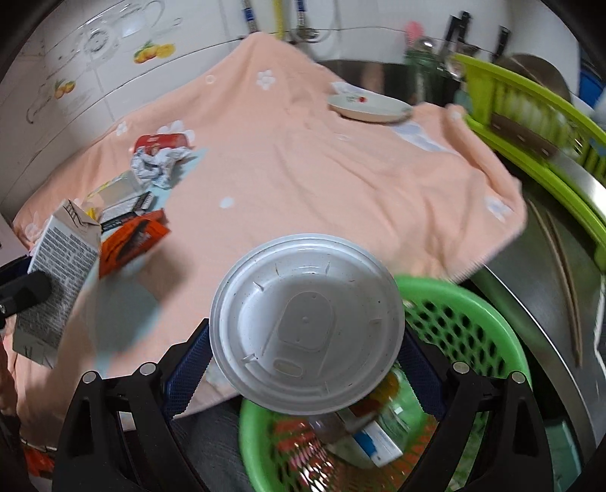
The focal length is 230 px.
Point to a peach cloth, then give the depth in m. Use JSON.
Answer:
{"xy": [322, 170], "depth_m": 0.270}

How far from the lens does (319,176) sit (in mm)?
264

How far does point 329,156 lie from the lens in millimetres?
287

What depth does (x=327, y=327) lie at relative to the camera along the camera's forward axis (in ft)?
0.339

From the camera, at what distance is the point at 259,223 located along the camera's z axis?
0.230m

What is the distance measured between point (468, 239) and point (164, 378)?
25.0 centimetres

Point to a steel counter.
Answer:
(549, 265)

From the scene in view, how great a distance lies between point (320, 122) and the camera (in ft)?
1.208

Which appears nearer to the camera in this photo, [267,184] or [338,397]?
[338,397]

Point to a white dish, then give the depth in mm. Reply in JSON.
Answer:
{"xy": [367, 106], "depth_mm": 436}

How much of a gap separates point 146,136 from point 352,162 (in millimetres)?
411

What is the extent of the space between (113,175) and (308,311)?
57.2cm

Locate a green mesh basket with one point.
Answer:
(474, 322)

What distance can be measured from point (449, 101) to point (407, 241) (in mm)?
469

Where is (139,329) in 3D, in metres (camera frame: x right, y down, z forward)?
(-0.153, 0.067, 0.173)

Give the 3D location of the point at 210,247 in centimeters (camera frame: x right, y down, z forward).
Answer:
(-9.2, -1.0, 22.2)

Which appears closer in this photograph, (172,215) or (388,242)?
(388,242)

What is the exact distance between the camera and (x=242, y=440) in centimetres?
13.8

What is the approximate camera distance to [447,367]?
69mm

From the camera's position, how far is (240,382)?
0.086 m

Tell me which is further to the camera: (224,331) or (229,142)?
(229,142)

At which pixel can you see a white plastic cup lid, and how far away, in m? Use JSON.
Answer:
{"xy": [307, 322], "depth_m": 0.107}
